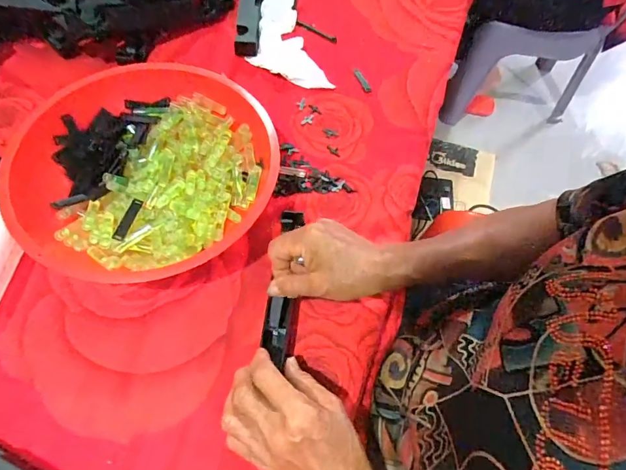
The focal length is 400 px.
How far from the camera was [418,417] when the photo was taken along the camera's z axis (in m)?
0.318

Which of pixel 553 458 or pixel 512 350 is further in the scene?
pixel 512 350

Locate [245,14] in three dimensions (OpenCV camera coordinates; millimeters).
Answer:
(-95, -312, 557)

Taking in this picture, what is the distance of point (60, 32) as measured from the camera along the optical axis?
1.719 ft

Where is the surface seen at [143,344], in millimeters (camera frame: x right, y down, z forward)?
(-155, 99, 375)

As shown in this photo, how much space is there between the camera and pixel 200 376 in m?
0.370

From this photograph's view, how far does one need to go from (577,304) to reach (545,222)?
163mm

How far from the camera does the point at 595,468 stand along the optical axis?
179 mm

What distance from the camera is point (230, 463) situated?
0.339 m

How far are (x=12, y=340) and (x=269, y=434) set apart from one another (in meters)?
0.264

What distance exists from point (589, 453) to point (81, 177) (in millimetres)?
477

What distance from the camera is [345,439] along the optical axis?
0.991 ft

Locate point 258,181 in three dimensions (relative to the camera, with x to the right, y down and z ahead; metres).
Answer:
(-0.056, -0.056, 0.417)

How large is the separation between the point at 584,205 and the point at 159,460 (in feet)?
1.358

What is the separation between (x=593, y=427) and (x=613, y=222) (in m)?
0.127

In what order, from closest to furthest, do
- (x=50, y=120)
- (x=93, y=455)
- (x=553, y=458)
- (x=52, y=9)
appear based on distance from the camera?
(x=553, y=458)
(x=93, y=455)
(x=50, y=120)
(x=52, y=9)

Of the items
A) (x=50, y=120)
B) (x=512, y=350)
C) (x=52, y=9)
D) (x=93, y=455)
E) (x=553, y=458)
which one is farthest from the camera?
(x=52, y=9)

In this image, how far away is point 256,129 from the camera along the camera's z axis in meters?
0.434

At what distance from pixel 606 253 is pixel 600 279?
2.7 centimetres

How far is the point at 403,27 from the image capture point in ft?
2.023

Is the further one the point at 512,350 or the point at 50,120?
the point at 50,120

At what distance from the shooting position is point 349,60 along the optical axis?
1.871 feet

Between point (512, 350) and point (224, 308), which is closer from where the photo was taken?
point (512, 350)
